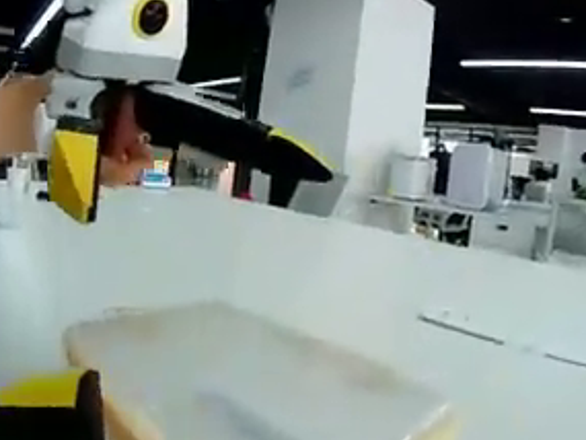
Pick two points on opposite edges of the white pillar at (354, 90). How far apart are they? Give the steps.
True span ≈ 142.6 cm
Opposite edges: (264, 80), (423, 99)
Apparent span = √((423 - 264)² + (99 - 80)²) = 160 px
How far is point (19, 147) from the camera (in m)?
0.223
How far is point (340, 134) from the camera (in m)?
3.226
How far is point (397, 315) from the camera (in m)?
0.560
